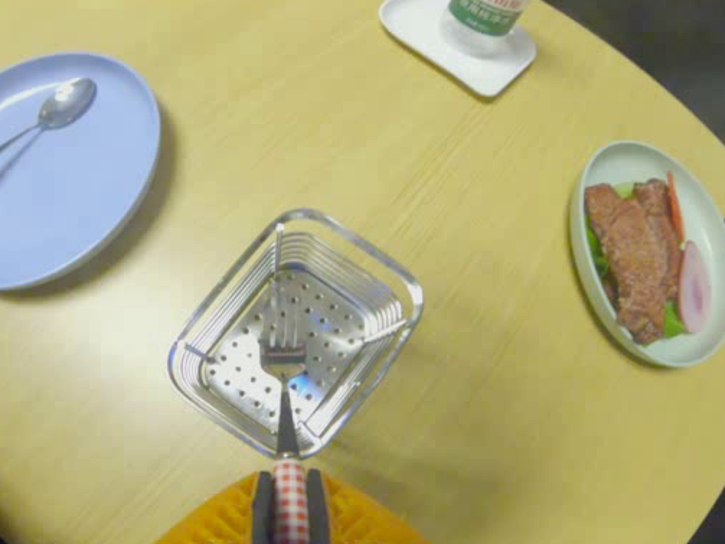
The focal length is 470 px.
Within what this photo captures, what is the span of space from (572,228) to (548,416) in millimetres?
159

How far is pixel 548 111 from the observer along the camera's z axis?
1.267 ft

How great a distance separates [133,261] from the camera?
28.9 cm

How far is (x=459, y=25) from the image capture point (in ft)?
1.174

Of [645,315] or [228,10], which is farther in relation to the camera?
[228,10]

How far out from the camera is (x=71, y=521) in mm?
228

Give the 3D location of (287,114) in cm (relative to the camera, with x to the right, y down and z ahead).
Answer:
(-5.4, -13.9, 34.1)

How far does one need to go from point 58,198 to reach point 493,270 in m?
0.320

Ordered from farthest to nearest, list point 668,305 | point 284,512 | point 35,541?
1. point 668,305
2. point 35,541
3. point 284,512

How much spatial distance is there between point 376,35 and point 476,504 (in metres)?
0.443

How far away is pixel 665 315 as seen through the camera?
0.329 meters

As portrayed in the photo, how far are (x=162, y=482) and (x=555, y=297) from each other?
1.025ft

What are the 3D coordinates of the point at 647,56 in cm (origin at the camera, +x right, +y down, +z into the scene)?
(37.6, -31.3, 45.8)

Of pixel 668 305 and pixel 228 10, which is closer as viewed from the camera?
pixel 668 305

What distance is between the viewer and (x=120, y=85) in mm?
301

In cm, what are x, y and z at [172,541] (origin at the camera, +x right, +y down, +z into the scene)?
(-4.4, 7.6, 9.0)

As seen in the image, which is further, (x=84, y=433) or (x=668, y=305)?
(x=668, y=305)

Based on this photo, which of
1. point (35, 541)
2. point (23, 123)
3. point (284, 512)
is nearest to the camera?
point (284, 512)

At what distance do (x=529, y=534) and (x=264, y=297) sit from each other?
0.281 m

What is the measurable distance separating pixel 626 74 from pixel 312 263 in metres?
0.452

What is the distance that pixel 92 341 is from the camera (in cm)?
26.8

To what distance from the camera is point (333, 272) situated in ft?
0.920

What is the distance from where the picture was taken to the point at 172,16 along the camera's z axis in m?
0.356
